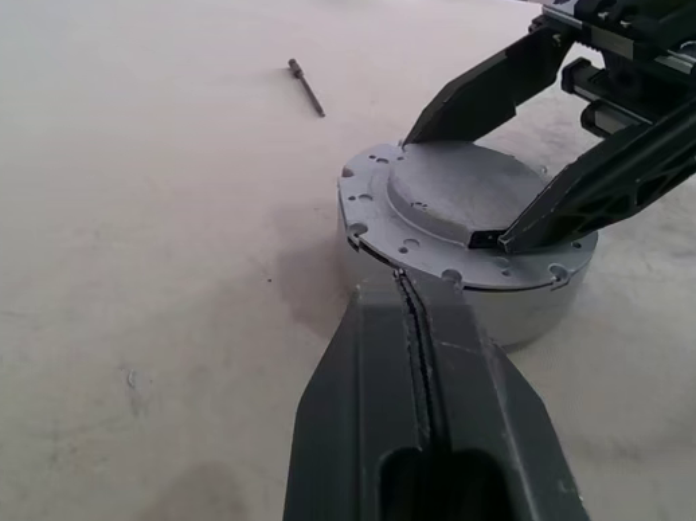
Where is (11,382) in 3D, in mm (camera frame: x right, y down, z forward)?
(-85, 31, 132)

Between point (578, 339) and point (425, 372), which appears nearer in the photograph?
point (425, 372)

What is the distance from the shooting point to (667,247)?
0.189 metres

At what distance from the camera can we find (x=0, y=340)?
142 mm

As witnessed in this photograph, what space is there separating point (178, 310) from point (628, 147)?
5.27 inches

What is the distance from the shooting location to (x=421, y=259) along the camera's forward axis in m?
0.144

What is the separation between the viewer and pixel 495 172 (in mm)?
169

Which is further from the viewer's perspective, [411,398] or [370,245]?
[370,245]

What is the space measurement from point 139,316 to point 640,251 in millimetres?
168

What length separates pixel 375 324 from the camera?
71 mm

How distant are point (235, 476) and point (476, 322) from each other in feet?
0.236

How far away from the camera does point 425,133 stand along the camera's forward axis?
18.6 cm

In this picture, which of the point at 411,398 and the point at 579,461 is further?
the point at 579,461

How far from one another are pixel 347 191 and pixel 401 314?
0.098 meters

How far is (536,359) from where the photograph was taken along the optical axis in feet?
0.490

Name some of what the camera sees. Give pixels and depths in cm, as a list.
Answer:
- motor housing (536, 309): 14.3 cm

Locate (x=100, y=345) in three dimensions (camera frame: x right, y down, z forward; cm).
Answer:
(-6.8, 2.3, 14.4)

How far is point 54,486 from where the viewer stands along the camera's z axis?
11.3cm
